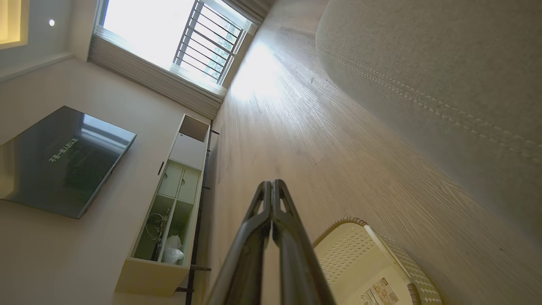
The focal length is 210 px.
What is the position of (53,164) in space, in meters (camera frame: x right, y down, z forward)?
(-1.705, 0.092, 1.597)

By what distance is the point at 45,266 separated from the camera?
118.6 centimetres

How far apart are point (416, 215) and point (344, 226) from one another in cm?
17.0

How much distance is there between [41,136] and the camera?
1726 mm

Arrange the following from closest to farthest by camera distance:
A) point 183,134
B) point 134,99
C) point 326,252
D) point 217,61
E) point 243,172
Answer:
point 326,252 < point 243,172 < point 183,134 < point 134,99 < point 217,61

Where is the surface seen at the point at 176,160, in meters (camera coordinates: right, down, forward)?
(-0.851, 0.073, 1.922)

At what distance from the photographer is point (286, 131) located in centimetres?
113.4

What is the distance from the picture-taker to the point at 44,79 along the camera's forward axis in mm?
2380

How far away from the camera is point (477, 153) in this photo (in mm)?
142

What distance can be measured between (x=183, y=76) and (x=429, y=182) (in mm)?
3623

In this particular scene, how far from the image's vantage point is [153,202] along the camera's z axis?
60.31 inches

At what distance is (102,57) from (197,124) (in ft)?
6.455

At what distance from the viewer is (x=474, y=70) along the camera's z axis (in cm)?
13.6

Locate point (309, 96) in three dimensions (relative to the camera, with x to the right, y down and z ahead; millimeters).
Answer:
(198, -280, 1054)

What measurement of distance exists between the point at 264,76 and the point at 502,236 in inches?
73.31

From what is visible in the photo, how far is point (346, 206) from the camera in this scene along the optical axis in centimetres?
61.9

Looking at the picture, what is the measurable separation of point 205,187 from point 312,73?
1677mm

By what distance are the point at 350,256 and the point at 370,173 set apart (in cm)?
23.5

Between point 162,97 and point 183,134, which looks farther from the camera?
point 162,97

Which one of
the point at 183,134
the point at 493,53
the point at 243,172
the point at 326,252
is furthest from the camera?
the point at 183,134

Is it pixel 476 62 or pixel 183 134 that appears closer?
pixel 476 62

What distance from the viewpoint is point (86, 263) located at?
1.316m
